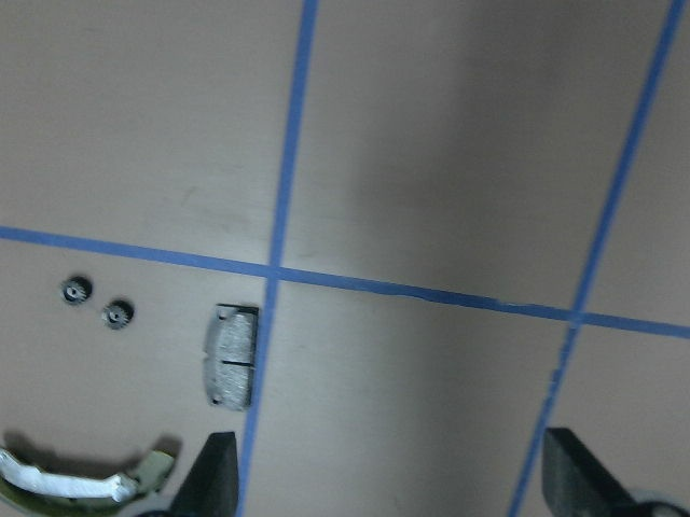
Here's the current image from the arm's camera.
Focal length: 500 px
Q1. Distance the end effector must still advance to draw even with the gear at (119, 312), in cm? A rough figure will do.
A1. 24cm.

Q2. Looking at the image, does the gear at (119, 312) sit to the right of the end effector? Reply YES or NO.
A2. NO.

